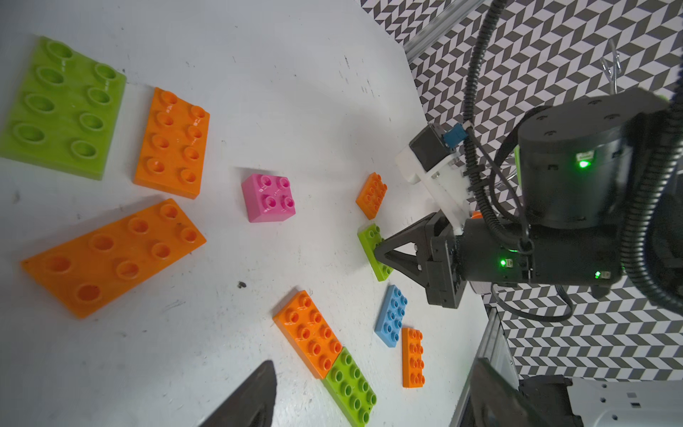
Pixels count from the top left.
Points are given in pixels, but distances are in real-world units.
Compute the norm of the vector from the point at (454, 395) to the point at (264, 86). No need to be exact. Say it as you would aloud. eighteen inches
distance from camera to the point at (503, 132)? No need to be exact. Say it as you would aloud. twenty-four inches
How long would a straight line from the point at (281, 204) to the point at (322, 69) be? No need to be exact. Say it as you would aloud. nine inches
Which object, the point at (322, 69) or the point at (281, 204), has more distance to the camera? the point at (322, 69)
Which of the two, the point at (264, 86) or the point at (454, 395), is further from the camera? the point at (454, 395)
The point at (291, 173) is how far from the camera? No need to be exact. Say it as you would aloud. nine inches
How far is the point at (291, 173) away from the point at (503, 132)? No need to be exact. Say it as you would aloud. twenty-three inches
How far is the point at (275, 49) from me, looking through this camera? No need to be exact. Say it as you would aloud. ten inches
